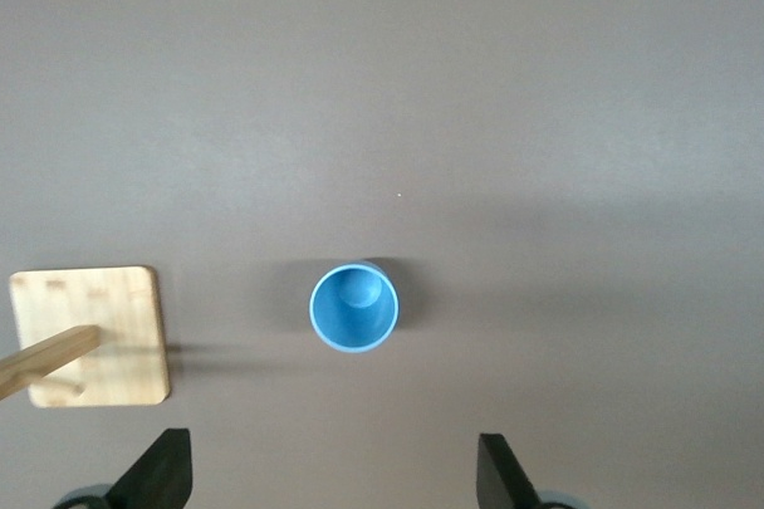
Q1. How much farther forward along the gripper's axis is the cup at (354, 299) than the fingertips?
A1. 371 mm

